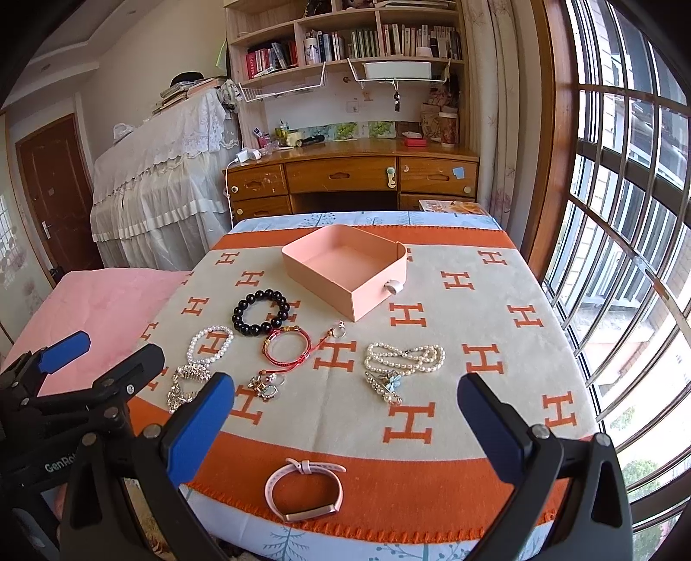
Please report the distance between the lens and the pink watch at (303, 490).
~18.7 cm
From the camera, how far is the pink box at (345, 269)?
~43.2 cm
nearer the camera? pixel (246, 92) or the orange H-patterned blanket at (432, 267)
the orange H-patterned blanket at (432, 267)
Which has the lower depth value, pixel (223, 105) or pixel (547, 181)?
pixel (547, 181)
